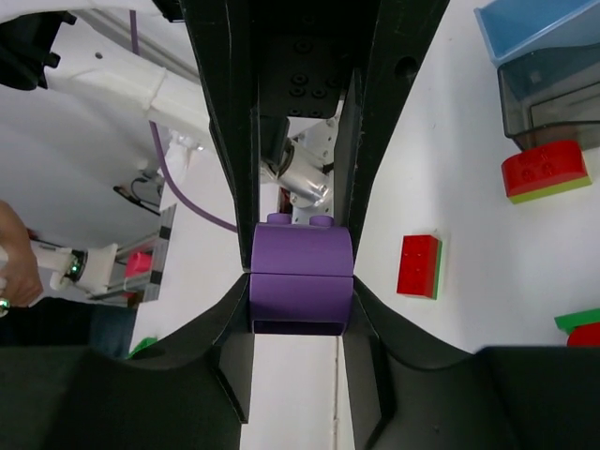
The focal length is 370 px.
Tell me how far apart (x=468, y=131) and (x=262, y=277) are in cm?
37.7

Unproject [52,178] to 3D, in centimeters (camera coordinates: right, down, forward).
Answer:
(-94.1, -18.9, 135.2)

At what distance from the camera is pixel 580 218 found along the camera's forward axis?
0.314 m

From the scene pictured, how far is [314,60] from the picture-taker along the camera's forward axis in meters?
0.149

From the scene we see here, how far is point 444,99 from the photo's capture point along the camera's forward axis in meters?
0.451

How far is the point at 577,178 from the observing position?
0.308m

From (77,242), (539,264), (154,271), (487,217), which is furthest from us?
(77,242)

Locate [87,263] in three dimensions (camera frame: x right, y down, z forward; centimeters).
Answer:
(-59.3, 9.3, 98.9)

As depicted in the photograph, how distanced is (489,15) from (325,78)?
0.315m

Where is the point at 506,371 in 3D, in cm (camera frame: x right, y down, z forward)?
(1.9, 1.3, 3.5)

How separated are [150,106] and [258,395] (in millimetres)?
397

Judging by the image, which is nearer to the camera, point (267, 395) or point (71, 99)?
point (267, 395)

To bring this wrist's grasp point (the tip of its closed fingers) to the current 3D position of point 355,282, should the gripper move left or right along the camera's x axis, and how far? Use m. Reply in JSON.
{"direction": "right", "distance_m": 0.020}

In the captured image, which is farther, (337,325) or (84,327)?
(84,327)

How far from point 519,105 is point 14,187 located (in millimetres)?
1675

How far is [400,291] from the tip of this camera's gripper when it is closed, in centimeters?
25.8

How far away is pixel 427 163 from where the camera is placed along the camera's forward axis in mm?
442

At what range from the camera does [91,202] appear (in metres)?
1.506

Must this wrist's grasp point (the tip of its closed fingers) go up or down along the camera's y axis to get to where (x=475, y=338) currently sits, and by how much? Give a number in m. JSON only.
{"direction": "down", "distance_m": 0.081}

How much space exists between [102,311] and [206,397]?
3.800ft

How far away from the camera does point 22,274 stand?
84.2 cm

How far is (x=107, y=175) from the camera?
1352 millimetres

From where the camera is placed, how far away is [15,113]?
3.449ft

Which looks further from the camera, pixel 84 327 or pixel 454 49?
pixel 84 327

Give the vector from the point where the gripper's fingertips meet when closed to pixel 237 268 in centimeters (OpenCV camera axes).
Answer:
(-11.8, 4.6, 49.4)

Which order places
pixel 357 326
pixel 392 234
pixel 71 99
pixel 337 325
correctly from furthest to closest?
pixel 71 99 > pixel 392 234 > pixel 337 325 > pixel 357 326

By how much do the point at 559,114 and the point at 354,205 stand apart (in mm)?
326
